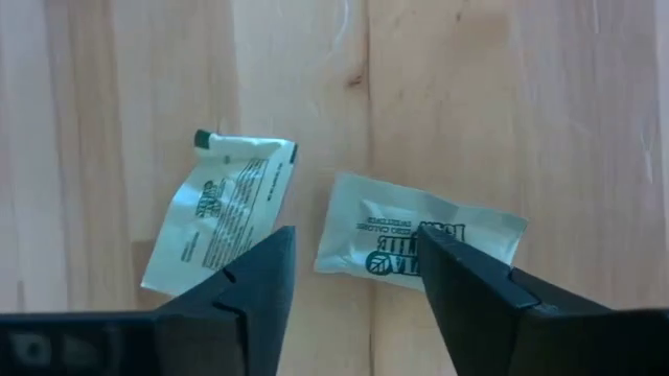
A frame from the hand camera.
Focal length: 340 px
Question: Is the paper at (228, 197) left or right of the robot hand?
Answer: Left

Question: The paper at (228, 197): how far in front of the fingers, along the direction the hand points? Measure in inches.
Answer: 0.3 inches

